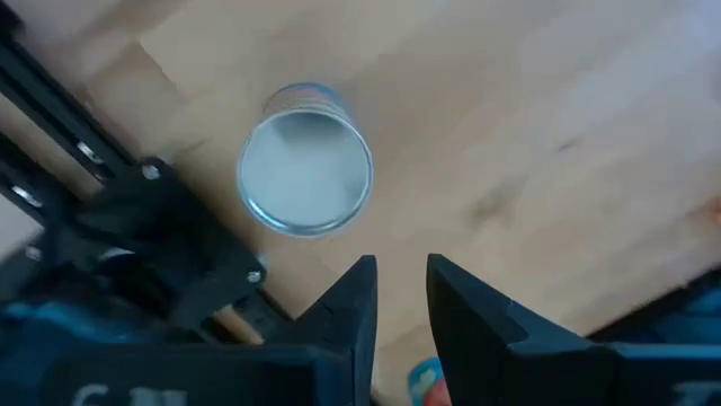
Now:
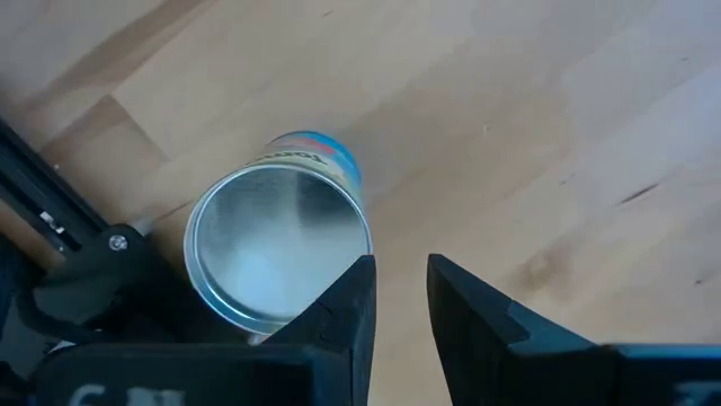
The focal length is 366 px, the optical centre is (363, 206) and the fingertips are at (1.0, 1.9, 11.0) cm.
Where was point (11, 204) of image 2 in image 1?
[51, 134]
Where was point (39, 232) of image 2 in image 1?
[78, 161]
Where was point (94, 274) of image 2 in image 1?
[131, 200]
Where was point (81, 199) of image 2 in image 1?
[110, 135]
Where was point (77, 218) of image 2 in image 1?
[109, 151]
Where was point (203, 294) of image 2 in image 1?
[248, 206]
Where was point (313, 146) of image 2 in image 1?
[320, 96]
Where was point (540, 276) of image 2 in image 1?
[488, 210]
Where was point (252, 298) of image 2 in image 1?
[281, 212]
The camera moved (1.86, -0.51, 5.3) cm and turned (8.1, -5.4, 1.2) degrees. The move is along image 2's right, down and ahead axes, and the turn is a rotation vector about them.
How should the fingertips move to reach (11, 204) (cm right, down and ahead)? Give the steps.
Same point in image 1: (51, 134)
Lens distortion: small
With the camera's turn undone = (51, 134) rotated by (-8.1, 5.4, -1.2) degrees = (110, 195)
Disparity in x = 110 - 11 = 99 px
Pixels from centre = 110 - 363 = -253 px
Depth = (focal length * move right - pixels from centre * move ahead) / disparity = (366 * 1.86 - (-253) * 5.3) / 99 = (680.76 - (-1340.9)) / 99 = 2021.66 / 99 = 20.4 cm
Right of the camera: about -19.9 cm
Down from the camera: about -0.1 cm
From the fingertips = (right, down, depth) - fingertips = (-19.9, -0.1, 20.4) - (1.0, 1.9, 11.0) = (-20.9, -2.0, 9.4) cm
Is that point where the fingertips would close? no
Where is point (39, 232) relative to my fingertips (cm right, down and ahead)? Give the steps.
Same point in image 1: (78, 161)
Lens distortion: small
With the camera's turn undone = (78, 161) rotated by (-8.1, 5.4, -1.2) degrees = (131, 219)
Disparity in x = 131 - 39 = 92 px
Pixels from centre = 131 - 363 = -232 px
Depth = (focal length * move right - pixels from centre * move ahead) / disparity = (366 * 1.86 - (-232) * 5.3) / 92 = (680.76 - (-1229.6)) / 92 = 1910.36 / 92 = 20.8 cm
Right of the camera: about -18.7 cm
Down from the camera: about 1.5 cm
From the fingertips = (right, down, depth) - fingertips = (-18.7, 1.5, 20.8) - (1.0, 1.9, 11.0) = (-19.7, -0.4, 9.8) cm
Is that point where the fingertips would close? no
